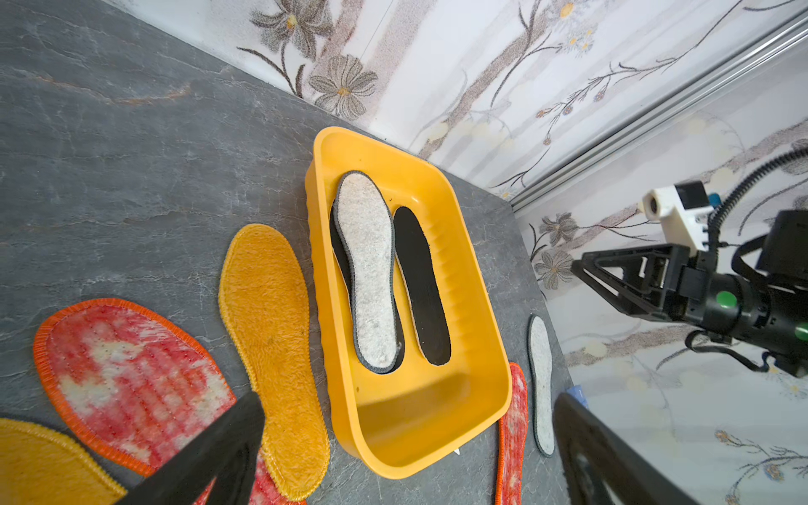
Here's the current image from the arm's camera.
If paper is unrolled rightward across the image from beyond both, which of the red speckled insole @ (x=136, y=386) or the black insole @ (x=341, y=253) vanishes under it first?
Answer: the red speckled insole
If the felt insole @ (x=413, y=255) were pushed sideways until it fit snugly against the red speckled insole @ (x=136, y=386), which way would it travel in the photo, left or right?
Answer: left
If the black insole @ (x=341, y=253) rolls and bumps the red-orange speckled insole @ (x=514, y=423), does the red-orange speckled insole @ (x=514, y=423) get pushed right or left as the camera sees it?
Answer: right
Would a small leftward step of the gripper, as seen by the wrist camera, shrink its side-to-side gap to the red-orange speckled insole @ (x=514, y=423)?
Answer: no
